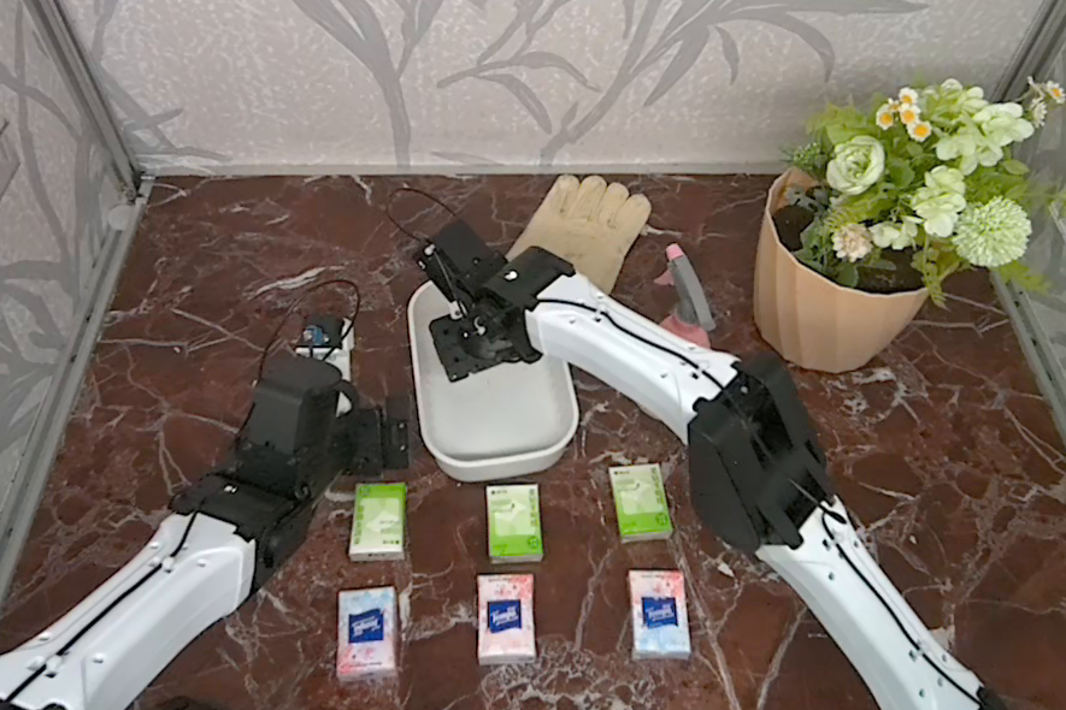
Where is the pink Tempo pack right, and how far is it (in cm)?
(505, 599), 83.4 cm
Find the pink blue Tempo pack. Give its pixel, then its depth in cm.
(367, 617), 82.1 cm
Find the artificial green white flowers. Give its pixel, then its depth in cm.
(858, 187), 86.0 cm
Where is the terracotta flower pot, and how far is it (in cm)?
(820, 321), 91.3 cm
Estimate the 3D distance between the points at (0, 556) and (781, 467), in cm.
80.9
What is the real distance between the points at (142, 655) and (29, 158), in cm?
73.0
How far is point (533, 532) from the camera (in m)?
0.881
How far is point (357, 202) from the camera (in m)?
1.202
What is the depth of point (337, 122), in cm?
120.9
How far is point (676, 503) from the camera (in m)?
0.924
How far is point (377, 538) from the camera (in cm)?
87.4
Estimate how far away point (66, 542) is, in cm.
90.0
